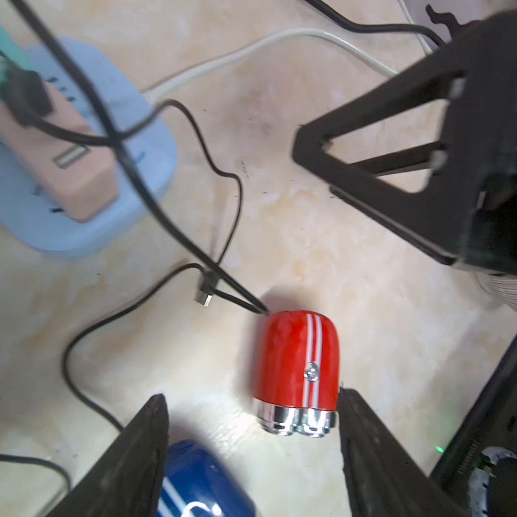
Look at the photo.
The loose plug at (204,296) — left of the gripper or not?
Yes
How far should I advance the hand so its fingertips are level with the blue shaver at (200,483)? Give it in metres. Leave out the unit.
0.019
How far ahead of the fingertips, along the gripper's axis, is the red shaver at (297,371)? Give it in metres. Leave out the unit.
0.064
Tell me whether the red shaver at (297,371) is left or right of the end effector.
right
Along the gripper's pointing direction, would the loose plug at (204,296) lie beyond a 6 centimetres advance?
Yes
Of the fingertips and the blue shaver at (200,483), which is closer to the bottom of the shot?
The blue shaver at (200,483)
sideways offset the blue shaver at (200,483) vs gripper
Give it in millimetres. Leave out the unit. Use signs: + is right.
-25
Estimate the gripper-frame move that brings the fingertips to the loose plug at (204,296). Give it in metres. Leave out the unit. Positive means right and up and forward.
[-0.030, -0.026, 0.098]
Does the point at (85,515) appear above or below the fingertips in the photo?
Below
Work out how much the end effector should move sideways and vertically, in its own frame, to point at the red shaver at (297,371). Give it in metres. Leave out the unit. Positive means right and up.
[0.029, -0.054]
